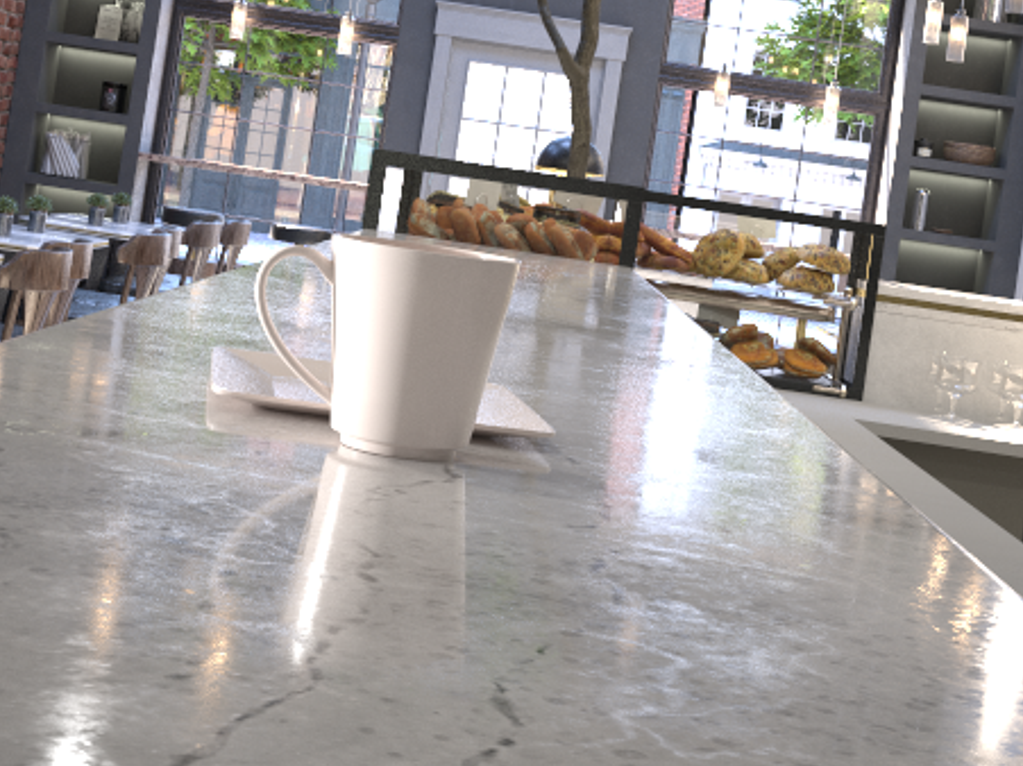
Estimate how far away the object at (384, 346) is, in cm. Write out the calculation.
Endpoints: (210, 386), (520, 402)
Physical span ≈ 16.2 cm
Span in the image = √((520 − 210)² + (402 − 386)²) = 310 px
Focal length ≈ 2010 px
Distance from the camera = focal length × physical span ÷ span in the image = 2010 × 16.2 ÷ 310 = 105.0 cm
